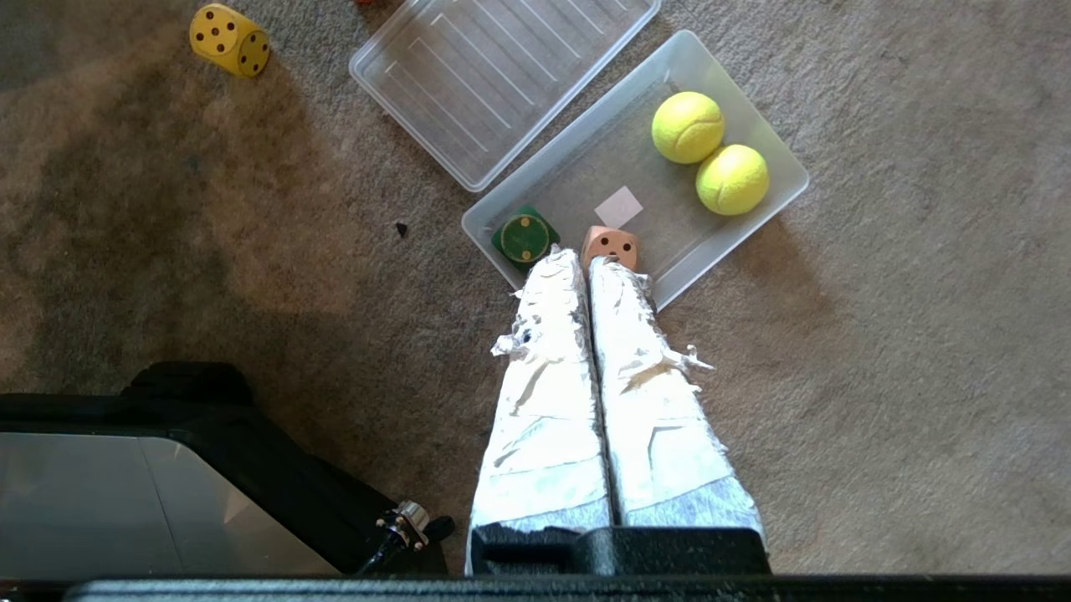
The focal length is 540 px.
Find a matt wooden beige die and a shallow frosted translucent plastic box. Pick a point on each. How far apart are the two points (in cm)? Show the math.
Matt wooden beige die: at (607, 241), depth ≈ 51.4 cm
Shallow frosted translucent plastic box: at (600, 157), depth ≈ 56.0 cm
Gap in the image plane ≈ 9.3 cm
Depth gap = 56.0 − 51.4 = 4.6 cm
Straight-line distance = √(gap in the image plane² + depth gap²) = √(9.3² + 4.6²) = 10.4 cm
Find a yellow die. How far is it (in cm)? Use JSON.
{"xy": [228, 38], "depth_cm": 51.2}
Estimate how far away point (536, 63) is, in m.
0.558
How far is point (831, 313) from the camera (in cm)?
57.2
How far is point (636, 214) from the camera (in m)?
0.563
